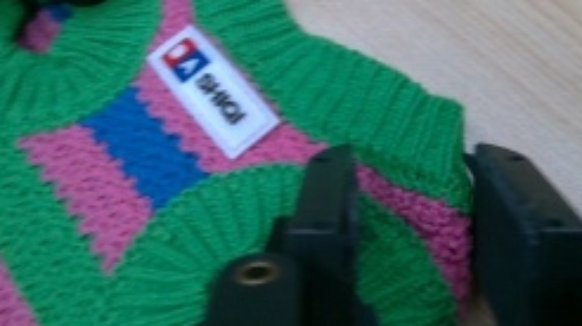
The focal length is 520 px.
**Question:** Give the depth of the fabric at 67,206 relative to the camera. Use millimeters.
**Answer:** about 116 mm

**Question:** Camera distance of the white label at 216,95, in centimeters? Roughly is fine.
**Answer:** about 12 cm

